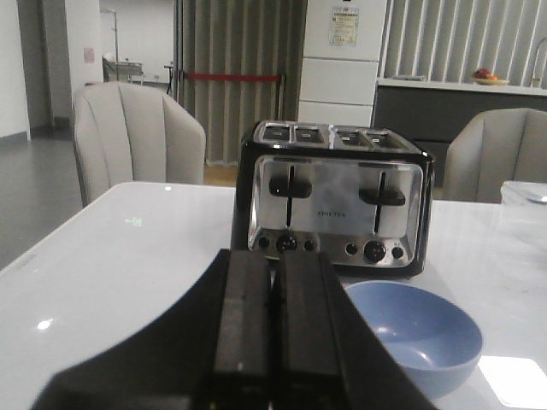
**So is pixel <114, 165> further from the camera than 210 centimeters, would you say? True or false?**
False

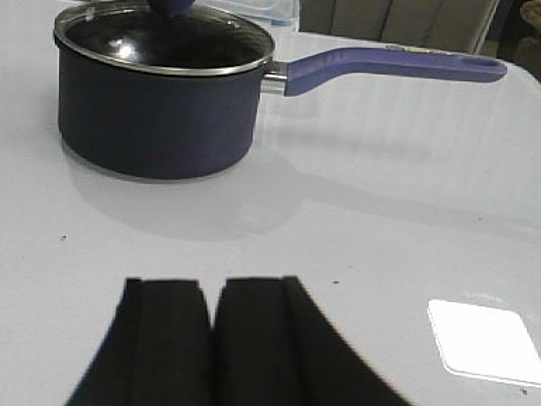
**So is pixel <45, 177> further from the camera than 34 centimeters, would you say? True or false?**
True

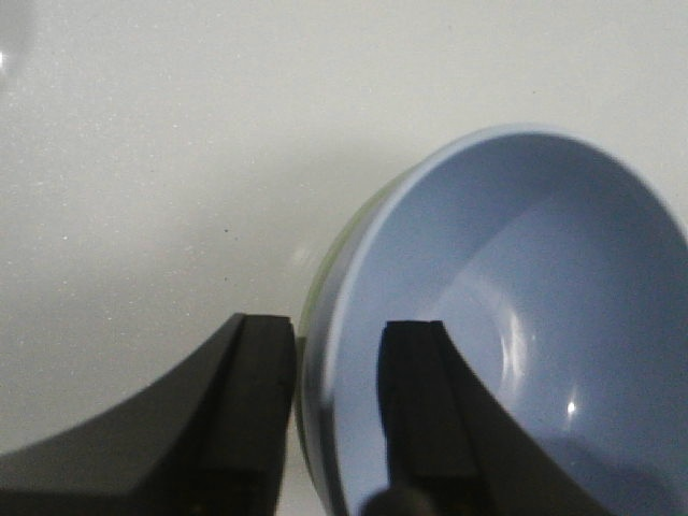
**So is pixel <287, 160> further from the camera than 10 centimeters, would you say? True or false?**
True

